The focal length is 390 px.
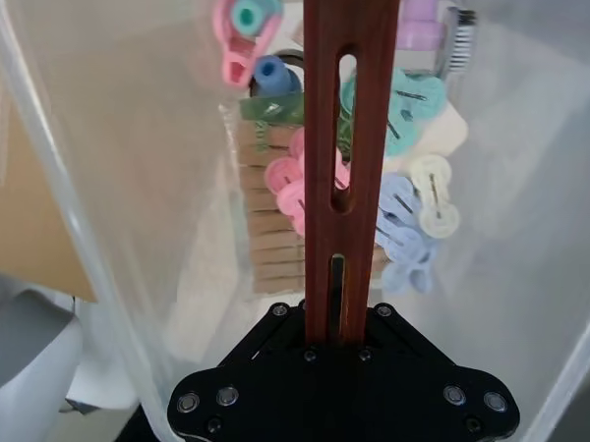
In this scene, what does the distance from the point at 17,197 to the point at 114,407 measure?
698mm

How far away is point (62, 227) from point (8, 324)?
165mm

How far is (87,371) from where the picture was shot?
80.8 centimetres

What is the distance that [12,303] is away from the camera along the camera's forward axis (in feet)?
1.76

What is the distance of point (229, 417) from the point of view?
104 millimetres

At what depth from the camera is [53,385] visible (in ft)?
1.87

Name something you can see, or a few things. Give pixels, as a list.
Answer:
- clips (401, 225)
- handle bar (344, 136)

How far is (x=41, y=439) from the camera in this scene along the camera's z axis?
0.63 metres

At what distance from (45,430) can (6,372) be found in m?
0.21

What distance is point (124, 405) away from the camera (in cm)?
95.1

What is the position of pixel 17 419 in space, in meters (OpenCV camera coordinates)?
(-0.378, 0.271, 0.525)

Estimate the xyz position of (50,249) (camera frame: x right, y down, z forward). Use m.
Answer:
(-0.312, 0.037, 0.494)

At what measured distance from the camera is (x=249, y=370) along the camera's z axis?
118 millimetres

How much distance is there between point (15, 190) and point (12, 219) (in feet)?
0.14

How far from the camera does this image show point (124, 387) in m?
0.90
